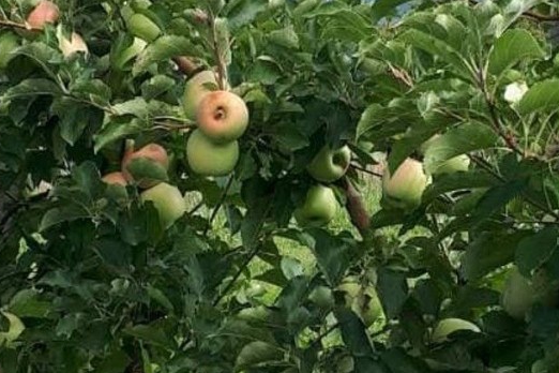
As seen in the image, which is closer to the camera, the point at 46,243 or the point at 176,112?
the point at 176,112

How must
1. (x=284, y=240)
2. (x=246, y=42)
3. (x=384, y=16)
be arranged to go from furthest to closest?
1. (x=284, y=240)
2. (x=246, y=42)
3. (x=384, y=16)

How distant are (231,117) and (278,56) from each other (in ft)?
0.49

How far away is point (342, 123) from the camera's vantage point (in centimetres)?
180

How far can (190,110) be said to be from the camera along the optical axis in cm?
187

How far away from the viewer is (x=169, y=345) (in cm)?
202

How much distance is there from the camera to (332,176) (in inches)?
76.7

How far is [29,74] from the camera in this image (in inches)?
82.1

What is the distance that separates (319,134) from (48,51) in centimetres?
40

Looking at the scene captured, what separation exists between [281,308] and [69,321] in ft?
1.18

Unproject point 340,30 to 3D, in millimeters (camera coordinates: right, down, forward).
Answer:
(79, -204, 1717)

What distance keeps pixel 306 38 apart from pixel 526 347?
22.1 inches

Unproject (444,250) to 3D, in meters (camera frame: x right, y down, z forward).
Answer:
(0.26, 0.10, 2.04)

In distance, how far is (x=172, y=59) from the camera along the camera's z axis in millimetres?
2058

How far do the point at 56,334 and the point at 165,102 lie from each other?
0.40m

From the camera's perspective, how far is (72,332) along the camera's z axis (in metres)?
2.07

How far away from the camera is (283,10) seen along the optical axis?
6.56 ft

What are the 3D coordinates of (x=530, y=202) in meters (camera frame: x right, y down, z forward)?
(0.27, 0.02, 1.42)

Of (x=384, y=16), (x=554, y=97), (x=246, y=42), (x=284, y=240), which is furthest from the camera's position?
(x=284, y=240)

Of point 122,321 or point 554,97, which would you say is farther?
point 122,321

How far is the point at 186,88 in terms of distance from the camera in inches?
74.3

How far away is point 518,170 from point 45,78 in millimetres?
856

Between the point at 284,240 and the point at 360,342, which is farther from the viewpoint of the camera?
the point at 284,240
